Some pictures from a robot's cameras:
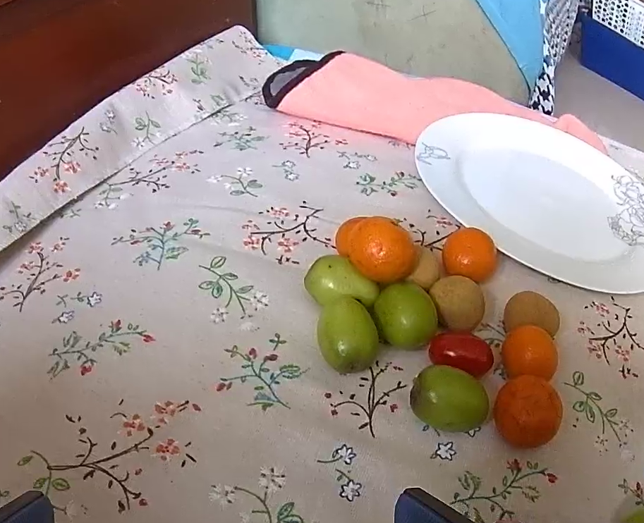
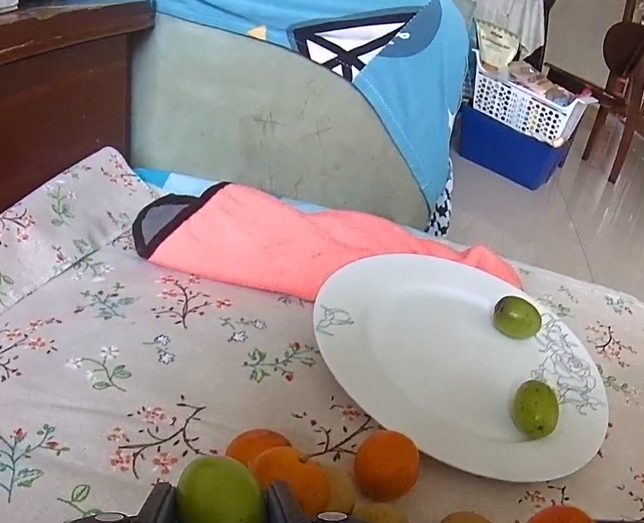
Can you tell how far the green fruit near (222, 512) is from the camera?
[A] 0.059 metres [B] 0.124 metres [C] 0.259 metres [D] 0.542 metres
B
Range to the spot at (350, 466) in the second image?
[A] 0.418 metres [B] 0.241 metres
B
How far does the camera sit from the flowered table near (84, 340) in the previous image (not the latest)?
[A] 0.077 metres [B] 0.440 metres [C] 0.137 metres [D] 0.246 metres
D
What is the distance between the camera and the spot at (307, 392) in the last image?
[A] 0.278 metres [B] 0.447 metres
A
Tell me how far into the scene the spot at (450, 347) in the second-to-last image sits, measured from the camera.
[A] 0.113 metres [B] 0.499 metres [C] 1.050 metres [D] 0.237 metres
D
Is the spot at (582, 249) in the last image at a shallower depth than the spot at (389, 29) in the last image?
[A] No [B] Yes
A
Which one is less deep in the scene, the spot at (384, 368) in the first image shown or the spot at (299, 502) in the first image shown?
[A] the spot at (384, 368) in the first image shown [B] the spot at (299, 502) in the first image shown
B
